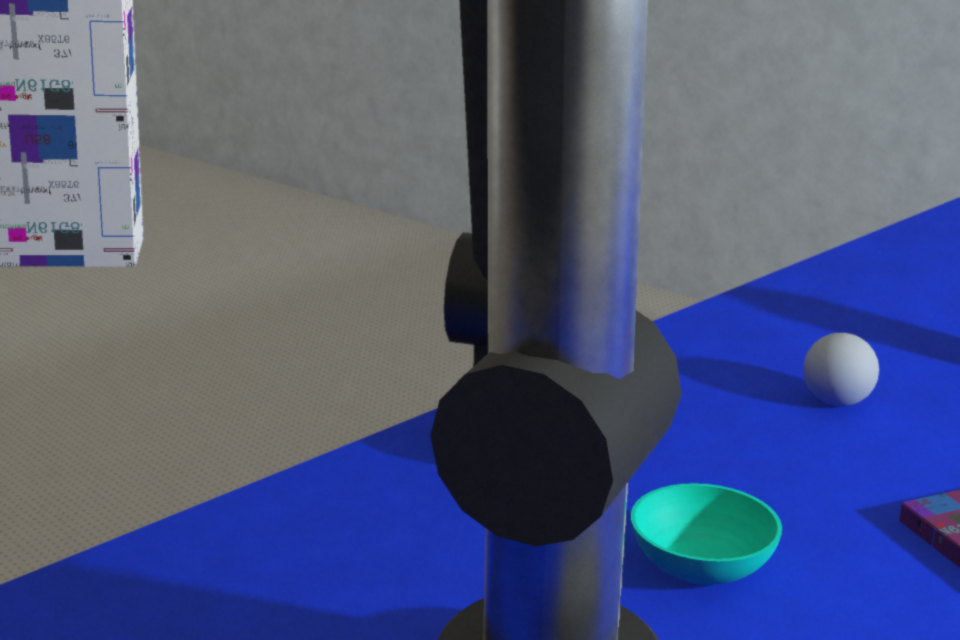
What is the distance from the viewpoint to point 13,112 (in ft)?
3.113

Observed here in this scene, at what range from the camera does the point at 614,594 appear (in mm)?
852

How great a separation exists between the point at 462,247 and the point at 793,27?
250.7 cm

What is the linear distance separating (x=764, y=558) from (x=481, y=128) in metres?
0.361

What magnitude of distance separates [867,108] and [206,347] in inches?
65.56

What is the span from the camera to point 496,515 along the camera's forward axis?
80.1 centimetres

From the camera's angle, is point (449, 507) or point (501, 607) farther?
point (449, 507)

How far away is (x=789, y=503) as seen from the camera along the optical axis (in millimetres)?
1127

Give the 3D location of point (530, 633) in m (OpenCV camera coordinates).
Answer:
(0.029, 0.182, 0.843)

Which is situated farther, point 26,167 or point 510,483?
point 26,167

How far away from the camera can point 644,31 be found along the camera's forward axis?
28.79 inches

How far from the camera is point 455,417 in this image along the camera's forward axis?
790mm

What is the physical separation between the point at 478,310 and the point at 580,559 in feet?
1.105

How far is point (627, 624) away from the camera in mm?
915

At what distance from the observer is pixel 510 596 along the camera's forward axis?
0.841 m

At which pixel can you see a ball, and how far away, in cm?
(841, 369), 124.9 cm

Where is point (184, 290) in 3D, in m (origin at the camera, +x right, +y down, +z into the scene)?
(-0.781, -0.078, 3.836)

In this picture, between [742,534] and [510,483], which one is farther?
[742,534]
